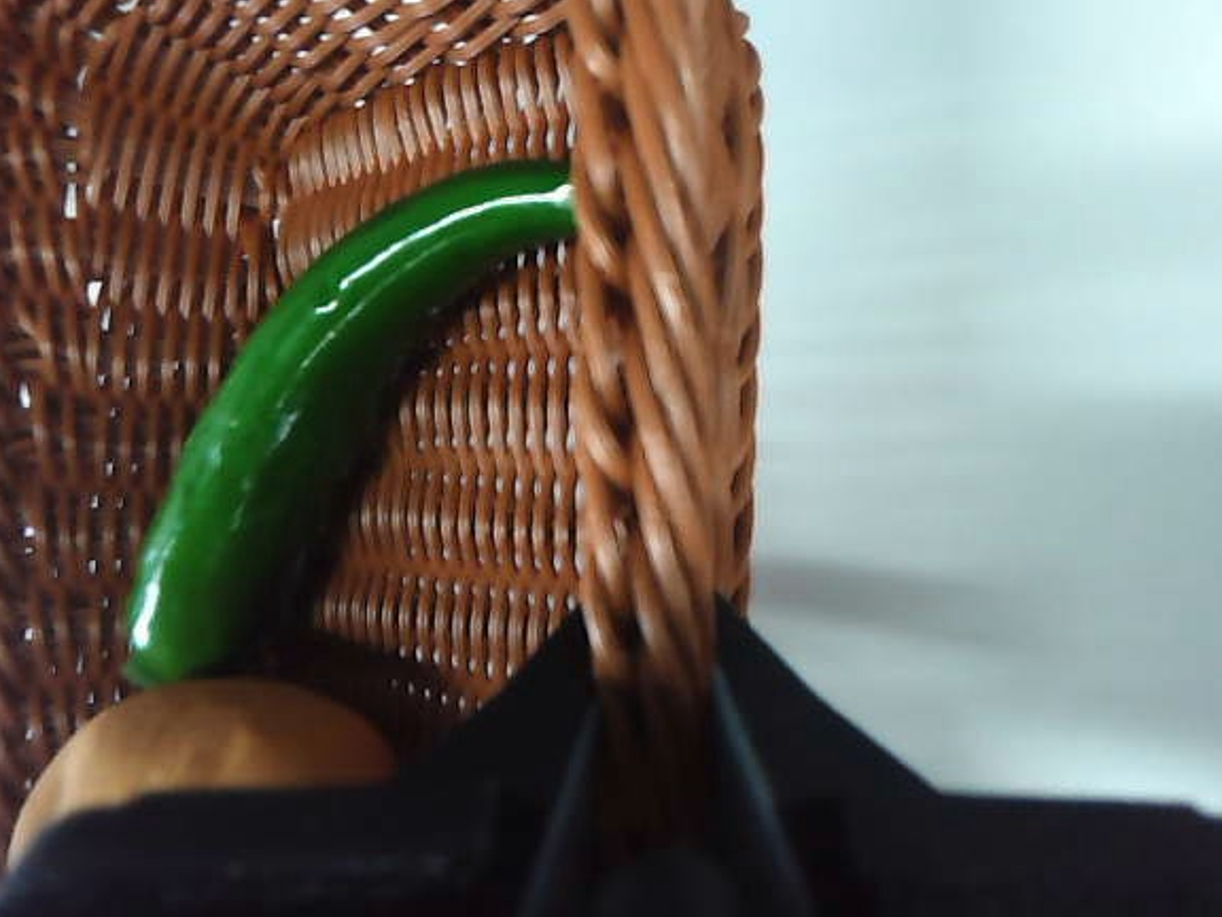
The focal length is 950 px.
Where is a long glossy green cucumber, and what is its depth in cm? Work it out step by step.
Position in the image: (321, 427)
Opposite edges: (135, 684), (493, 166)
Size in the image = sqrt((493 - 135)^2 + (684 - 166)^2) = 630 px
Actual size: about 12.6 cm
Distance = focal length * actual size / size in the image = 950 * 12.6 / 630 = 19.0 cm
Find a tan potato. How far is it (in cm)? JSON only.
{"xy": [194, 754], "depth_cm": 16.8}
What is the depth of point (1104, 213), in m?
0.211
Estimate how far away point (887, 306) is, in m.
0.235
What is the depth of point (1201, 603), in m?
0.185
